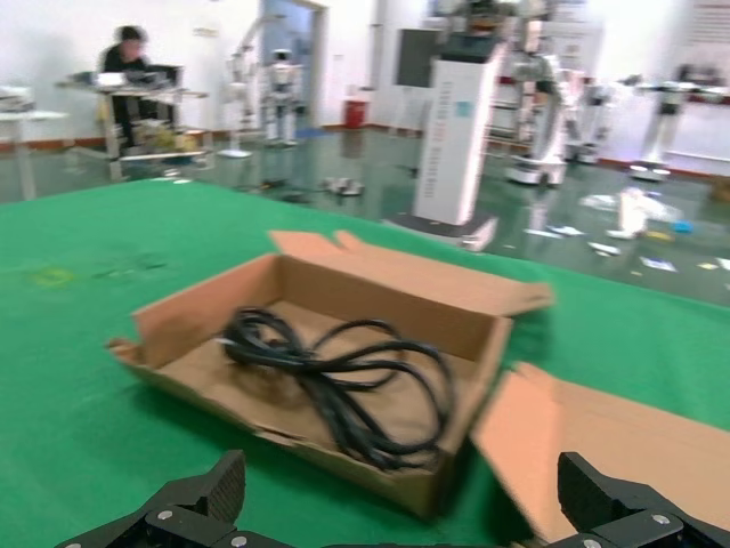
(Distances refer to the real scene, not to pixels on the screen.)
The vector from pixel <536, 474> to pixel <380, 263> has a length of 0.383 m.
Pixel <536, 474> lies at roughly 0.243 m from the camera.
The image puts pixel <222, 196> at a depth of 0.855 m.
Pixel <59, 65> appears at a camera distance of 4.012 m.
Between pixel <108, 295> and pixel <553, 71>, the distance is 5.310 m.
